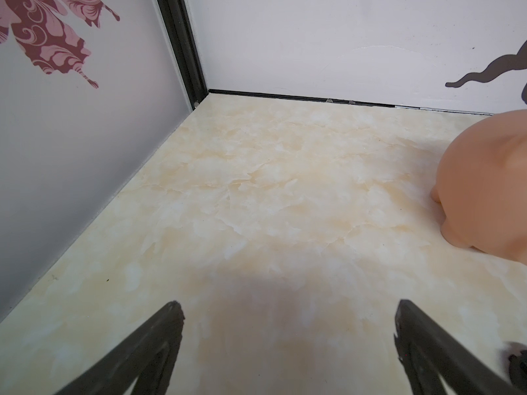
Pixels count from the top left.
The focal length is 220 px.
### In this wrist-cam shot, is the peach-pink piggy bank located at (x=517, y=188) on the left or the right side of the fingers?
right

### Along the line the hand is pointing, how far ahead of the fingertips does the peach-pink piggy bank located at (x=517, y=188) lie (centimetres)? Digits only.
6.8

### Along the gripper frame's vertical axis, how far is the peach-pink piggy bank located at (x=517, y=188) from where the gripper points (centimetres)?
2.3 up

